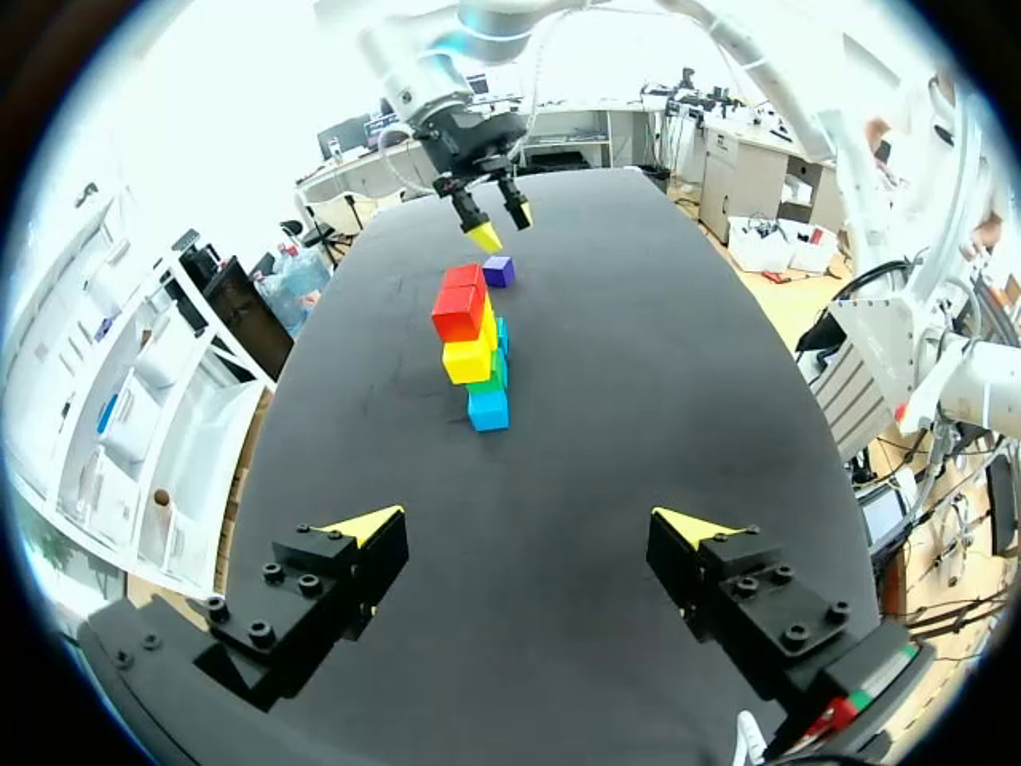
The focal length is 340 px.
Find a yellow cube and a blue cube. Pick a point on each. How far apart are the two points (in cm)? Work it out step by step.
Yellow cube: pixel (469, 358), depth ≈ 24.9 cm
Blue cube: pixel (487, 407), depth ≈ 28.8 cm
Difference across the image ≈ 4.0 cm
Depth difference = 28.8 − 24.9 = 3.9 cm
Total distance = √(difference across the image² + depth difference²) = √(4.0² + 3.9²) = 5.6 cm
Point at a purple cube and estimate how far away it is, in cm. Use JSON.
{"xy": [498, 270], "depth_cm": 41.6}
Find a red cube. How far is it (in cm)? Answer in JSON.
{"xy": [458, 307], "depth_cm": 23.8}
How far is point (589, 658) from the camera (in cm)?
18.4
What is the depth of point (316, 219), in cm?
165.0
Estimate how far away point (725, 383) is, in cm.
30.3
